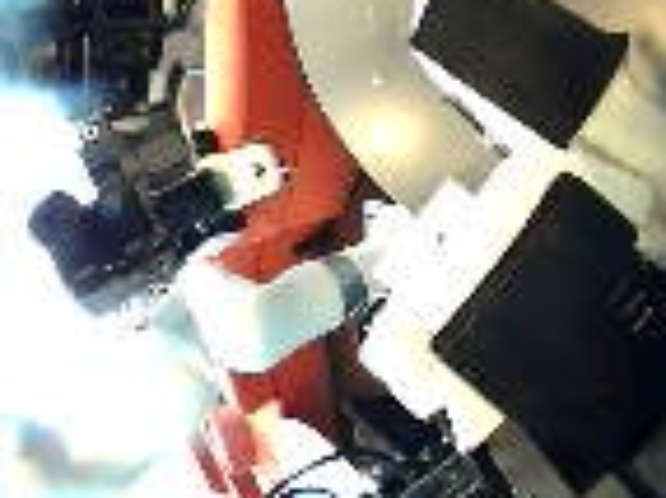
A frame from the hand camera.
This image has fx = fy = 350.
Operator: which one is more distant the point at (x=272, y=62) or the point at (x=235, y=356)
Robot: the point at (x=272, y=62)
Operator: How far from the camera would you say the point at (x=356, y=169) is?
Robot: about 1.454 m
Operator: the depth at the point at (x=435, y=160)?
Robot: about 0.393 m
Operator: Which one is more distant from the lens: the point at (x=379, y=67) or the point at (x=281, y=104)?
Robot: the point at (x=281, y=104)
